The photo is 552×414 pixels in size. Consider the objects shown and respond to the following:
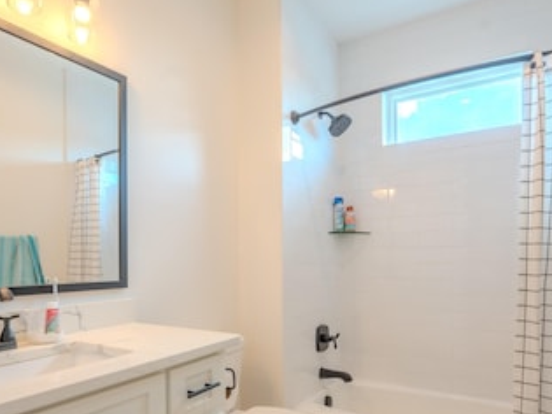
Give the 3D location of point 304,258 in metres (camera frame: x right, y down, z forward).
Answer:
(0.15, 0.32, 2.30)

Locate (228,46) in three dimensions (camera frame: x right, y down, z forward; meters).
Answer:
(-0.27, -0.83, 2.30)

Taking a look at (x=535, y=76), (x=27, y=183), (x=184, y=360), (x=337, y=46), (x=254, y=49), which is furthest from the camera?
(x=337, y=46)

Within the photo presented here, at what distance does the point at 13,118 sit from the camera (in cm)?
131

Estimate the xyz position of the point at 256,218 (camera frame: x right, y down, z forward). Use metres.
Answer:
(-0.11, 0.08, 2.19)

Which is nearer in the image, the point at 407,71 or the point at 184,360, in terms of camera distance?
the point at 184,360

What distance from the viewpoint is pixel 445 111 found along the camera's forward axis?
8.64 ft

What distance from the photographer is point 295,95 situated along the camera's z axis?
2.34 m

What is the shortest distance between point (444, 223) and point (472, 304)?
502 millimetres

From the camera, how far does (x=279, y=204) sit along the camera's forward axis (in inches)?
84.0

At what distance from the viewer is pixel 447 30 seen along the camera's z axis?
263 centimetres

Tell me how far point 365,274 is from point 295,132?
3.44 ft

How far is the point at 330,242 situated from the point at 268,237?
0.64m

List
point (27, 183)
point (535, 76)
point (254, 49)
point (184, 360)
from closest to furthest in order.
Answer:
1. point (184, 360)
2. point (27, 183)
3. point (535, 76)
4. point (254, 49)

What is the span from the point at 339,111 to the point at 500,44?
3.11ft

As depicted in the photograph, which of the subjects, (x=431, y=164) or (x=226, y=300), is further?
(x=431, y=164)

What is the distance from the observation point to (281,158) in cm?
216

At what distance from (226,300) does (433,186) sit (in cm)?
144

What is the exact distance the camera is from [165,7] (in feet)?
6.30

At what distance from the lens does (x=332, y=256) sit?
2637mm

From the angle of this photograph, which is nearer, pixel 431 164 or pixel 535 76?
pixel 535 76

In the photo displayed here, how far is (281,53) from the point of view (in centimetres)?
226

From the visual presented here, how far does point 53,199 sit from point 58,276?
0.27 metres
